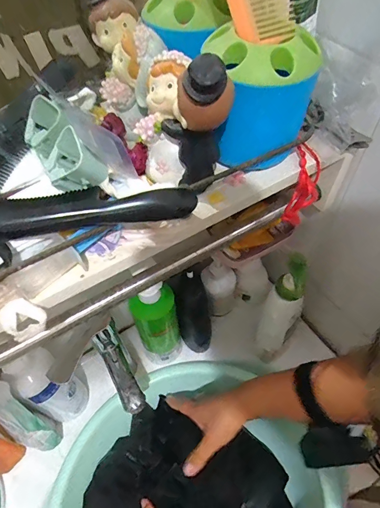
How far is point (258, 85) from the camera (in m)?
0.26
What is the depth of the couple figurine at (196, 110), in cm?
27.8
